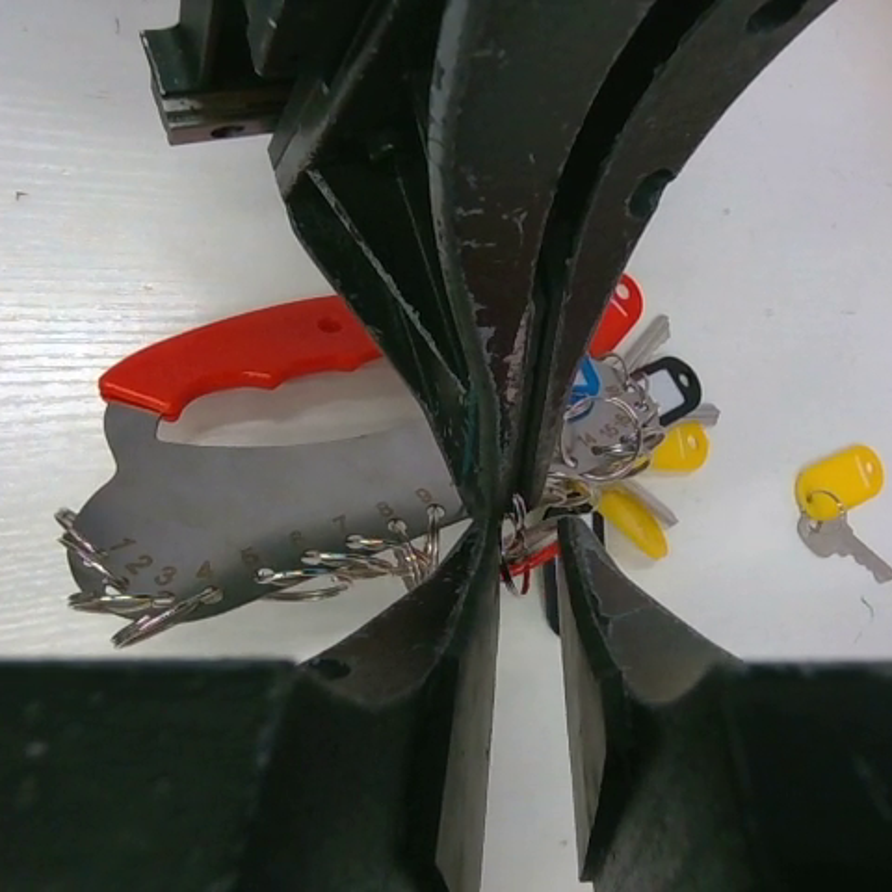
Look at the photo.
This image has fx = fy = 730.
Quick check: is the gripper on the right side of the red handle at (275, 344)?
[A] No
[B] Yes
[B]
Destination is the red handle. Moving the yellow-tagged key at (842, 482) there: closer to the camera or farther from the camera?
[A] closer
[B] farther
[A]
left or right: which way does the yellow-tagged key go to reach the red handle?
[A] left
[B] right
[A]
Which way in the image, up or down, should the robot move the red handle to put it at the yellow-tagged key?
[A] up
[B] down
[B]
